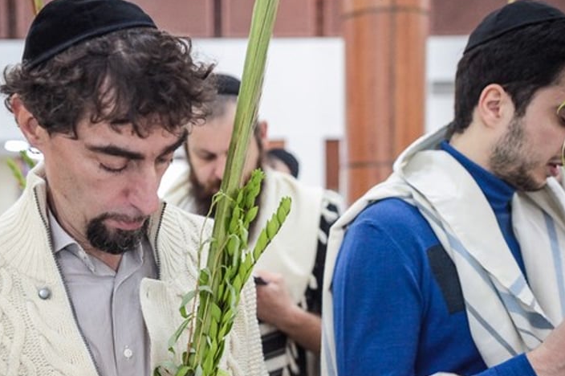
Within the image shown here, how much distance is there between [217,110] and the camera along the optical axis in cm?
185

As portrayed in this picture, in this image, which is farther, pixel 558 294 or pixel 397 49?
pixel 397 49

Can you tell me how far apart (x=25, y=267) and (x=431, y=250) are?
0.73 meters

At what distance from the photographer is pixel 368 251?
1250mm

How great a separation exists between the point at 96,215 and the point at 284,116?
678cm

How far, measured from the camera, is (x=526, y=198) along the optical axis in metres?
1.49

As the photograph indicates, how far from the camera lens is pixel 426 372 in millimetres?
1252

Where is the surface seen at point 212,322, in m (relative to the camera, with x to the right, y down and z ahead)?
(-0.09, 0.17, 0.84)

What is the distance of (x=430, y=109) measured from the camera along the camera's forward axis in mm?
7639

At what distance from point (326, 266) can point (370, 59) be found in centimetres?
253

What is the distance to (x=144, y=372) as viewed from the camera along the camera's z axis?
104 cm

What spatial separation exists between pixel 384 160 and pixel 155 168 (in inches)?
114

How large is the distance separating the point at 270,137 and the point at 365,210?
250 inches

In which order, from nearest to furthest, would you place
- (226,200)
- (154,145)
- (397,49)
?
(226,200)
(154,145)
(397,49)

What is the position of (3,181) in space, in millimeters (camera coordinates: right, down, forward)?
(-4979, -133, 11521)

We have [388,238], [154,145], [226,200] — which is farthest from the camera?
[388,238]

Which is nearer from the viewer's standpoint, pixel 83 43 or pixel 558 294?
pixel 83 43

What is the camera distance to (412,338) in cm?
119

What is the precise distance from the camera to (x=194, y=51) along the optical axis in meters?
1.15

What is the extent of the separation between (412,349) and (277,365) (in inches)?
28.8

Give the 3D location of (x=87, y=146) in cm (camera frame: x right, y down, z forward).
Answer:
(-29, -6, 96)

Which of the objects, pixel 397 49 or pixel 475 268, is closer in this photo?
pixel 475 268

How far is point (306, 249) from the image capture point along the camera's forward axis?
1984 mm
